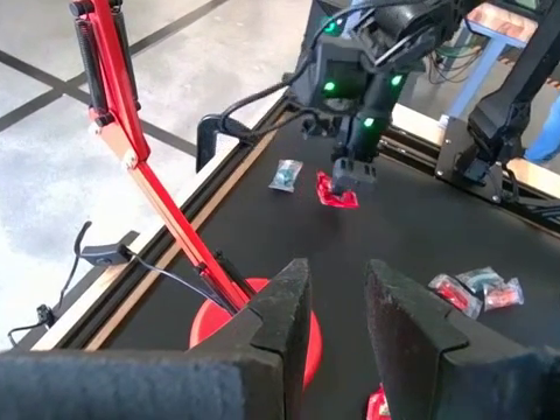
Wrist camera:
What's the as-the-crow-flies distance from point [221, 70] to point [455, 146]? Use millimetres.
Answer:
about 1894 millimetres
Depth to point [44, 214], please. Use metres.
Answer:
about 1.511 metres
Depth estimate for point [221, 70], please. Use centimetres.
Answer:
about 232.4 centimetres
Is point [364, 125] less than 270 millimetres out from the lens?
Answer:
no
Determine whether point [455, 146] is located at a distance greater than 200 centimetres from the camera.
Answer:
no
